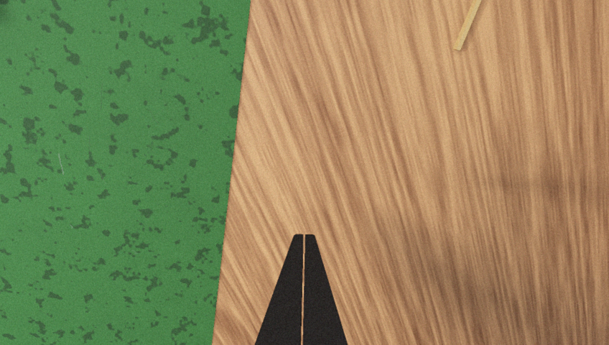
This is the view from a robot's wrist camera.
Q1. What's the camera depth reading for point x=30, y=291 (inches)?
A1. Roughly 10.4 inches.

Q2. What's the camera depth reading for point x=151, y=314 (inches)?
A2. Roughly 10.8 inches.

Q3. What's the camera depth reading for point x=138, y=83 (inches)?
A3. Roughly 8.2 inches.

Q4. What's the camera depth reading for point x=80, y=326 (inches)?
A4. Roughly 10.9 inches.

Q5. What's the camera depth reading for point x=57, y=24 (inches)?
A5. Roughly 7.7 inches.

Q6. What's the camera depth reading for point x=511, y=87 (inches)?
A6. Roughly 8.5 inches.

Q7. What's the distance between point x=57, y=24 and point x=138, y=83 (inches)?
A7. Roughly 2.1 inches in a straight line.

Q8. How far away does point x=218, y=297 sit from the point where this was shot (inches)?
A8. I'd say 10.7 inches.

